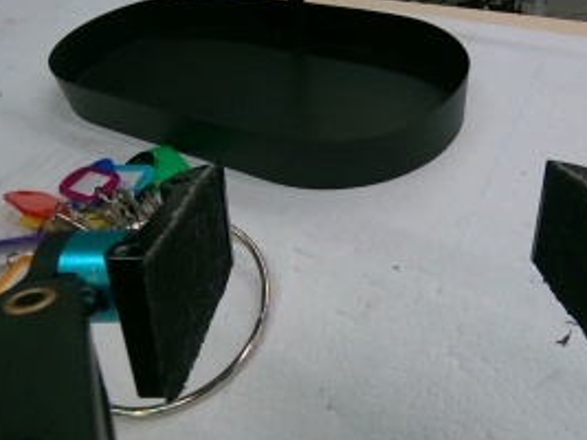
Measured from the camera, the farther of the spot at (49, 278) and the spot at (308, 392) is the spot at (308, 392).
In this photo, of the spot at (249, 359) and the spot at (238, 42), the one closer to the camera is the spot at (249, 359).
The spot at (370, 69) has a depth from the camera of thirteen inches.
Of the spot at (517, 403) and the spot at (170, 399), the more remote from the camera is the spot at (517, 403).
